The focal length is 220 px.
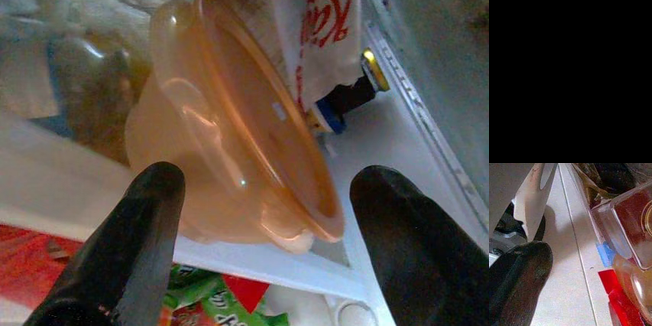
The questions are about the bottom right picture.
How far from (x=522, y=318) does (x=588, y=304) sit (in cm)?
57.3

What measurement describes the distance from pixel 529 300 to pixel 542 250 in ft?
0.068

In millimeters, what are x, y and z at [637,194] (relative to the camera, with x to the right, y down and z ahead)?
(42, -31, 135)

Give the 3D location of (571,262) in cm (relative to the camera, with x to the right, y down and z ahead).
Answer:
(0.5, 4.8, 62.5)

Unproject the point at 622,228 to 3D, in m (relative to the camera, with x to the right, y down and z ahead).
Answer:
(0.033, -0.010, 0.138)

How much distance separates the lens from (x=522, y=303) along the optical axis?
0.075m

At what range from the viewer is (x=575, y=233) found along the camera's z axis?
616mm

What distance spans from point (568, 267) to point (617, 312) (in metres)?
0.359

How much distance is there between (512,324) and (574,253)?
21.75 inches

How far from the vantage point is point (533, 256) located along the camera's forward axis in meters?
0.083

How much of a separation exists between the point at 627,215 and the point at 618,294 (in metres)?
0.164

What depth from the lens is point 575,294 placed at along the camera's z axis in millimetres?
631

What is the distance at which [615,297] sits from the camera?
27.8 cm

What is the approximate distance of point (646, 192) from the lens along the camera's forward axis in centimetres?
13.4

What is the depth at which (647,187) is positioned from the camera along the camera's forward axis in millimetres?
134

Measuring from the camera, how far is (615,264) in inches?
10.04

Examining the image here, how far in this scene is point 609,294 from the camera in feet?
0.932
